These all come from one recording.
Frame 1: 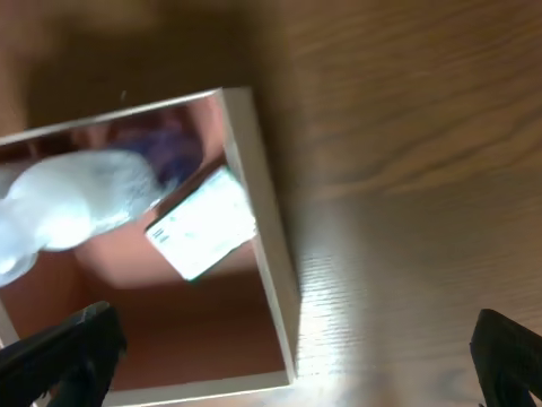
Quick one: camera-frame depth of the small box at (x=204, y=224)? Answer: 273 millimetres
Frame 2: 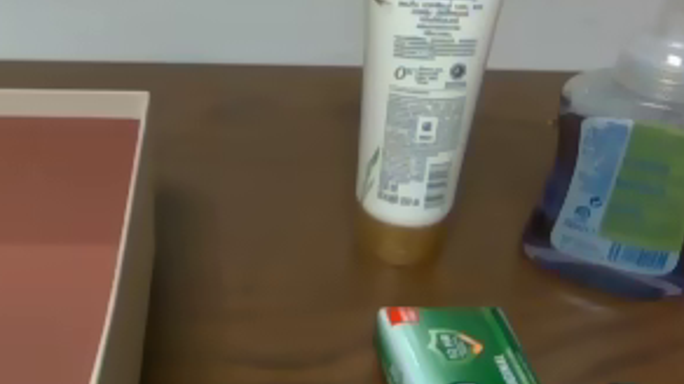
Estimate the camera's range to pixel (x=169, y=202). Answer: 436 millimetres
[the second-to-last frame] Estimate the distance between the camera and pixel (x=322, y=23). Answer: 251 millimetres
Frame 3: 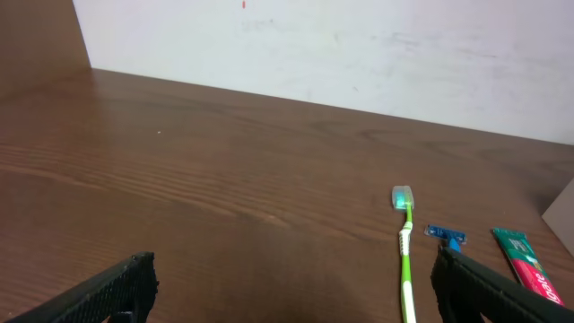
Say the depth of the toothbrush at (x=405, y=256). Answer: 291 millimetres
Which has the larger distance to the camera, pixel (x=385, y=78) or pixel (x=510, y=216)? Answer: pixel (x=385, y=78)
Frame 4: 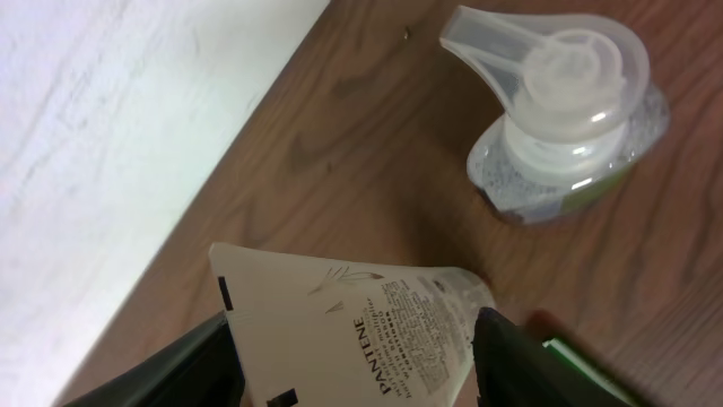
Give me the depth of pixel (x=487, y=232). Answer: 257 millimetres
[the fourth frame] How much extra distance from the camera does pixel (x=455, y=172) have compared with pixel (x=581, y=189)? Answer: 123 millimetres
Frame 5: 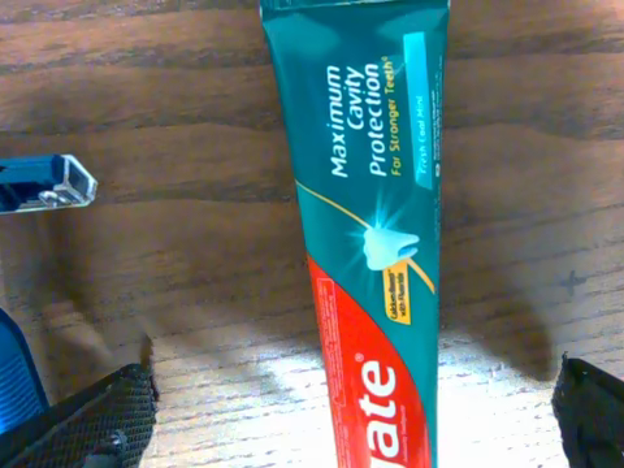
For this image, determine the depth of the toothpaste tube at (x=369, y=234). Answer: 73 millimetres
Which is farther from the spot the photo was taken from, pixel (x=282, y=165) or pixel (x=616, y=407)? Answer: pixel (x=282, y=165)
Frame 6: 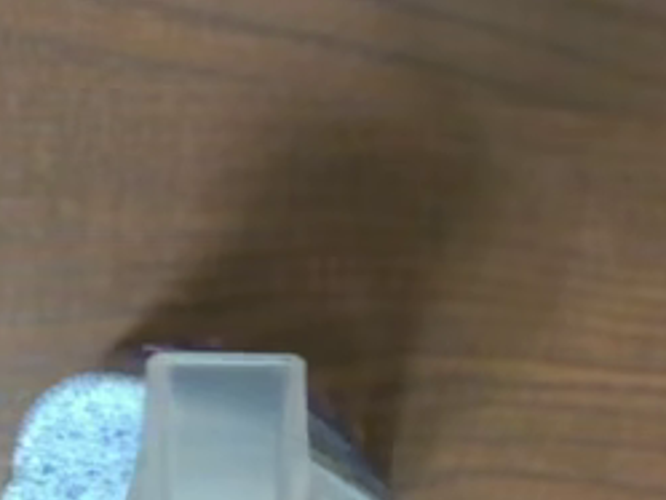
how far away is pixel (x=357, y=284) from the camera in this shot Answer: 236 millimetres
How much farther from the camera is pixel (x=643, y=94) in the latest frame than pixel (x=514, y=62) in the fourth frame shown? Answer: 143 millimetres
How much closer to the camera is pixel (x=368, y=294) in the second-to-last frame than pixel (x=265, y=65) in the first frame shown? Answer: 189 millimetres
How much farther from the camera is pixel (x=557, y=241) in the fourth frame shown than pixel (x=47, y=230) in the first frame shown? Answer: 65 millimetres
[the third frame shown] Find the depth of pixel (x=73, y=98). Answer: 527 millimetres
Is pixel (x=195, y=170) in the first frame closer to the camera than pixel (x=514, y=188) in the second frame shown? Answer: yes
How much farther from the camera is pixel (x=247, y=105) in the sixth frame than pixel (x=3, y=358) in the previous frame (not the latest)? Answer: 154 millimetres
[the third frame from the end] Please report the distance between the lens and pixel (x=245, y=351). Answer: 73 millimetres
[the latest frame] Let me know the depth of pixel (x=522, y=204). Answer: 243 millimetres
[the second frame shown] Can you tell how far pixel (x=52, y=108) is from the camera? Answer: 342 millimetres
